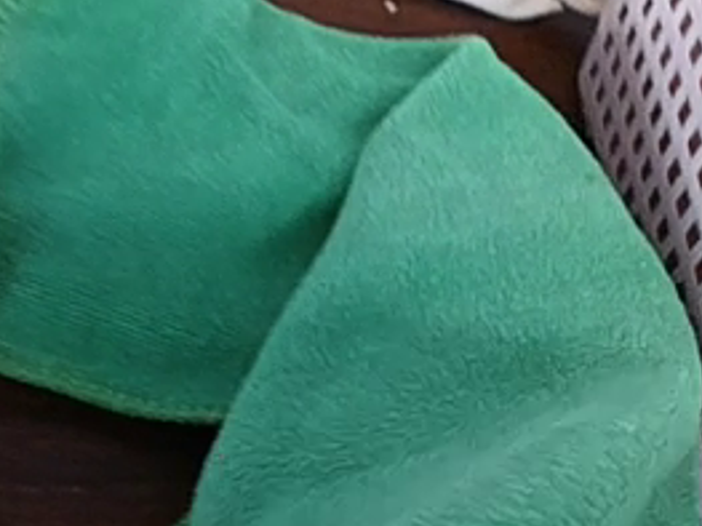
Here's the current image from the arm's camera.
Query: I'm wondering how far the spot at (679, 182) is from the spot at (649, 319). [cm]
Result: 6
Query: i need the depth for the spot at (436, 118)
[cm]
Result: 23
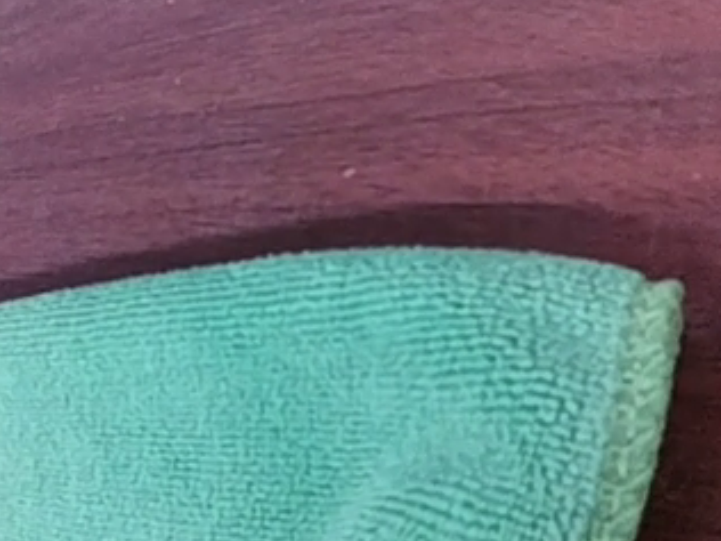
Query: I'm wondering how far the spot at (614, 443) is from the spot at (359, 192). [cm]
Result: 5
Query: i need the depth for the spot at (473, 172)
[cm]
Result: 10
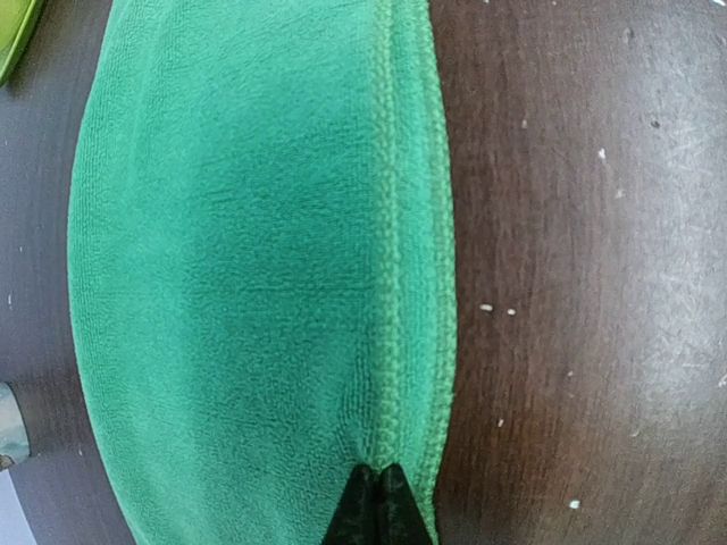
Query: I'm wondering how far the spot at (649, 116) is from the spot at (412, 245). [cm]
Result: 7
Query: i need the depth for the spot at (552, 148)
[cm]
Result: 8
